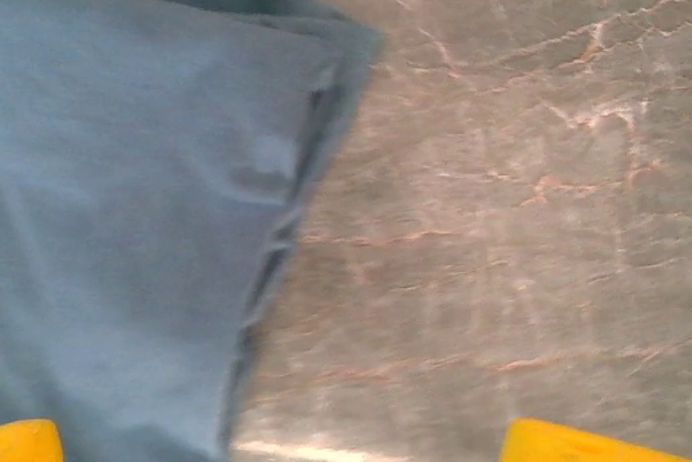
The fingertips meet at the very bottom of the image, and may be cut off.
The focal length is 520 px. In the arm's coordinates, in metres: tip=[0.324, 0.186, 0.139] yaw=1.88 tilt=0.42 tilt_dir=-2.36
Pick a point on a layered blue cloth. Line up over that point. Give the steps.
Layered blue cloth: pixel (83, 158)
Going straight down, the gripper lands at: (339, 308)
Gap right in the picture ≈ -0.093 m
Gap up in the picture ≈ 0.060 m
Picture right, in the arm's axes = (cos(yaw), sin(yaw)) = (cos(1.88), sin(1.88)) = (-0.304, 0.953)
Picture up, in the arm's axes = (-sin(yaw), cos(yaw)) = (-0.953, -0.304)
Move = gap right × picture right + gap up × picture up = -0.093 × (-0.304, 0.953) + 0.060 × (-0.953, -0.304) = (-0.029, -0.107) m
Goal = tip + move = (0.324, 0.186) + (-0.029, -0.107) = (0.295, 0.079) m
Length of the move = √((-0.029)² + (-0.107)²) = 0.111 m
Lined up already (within 0.02 m)? 0.111 ≥ 0.02, so no
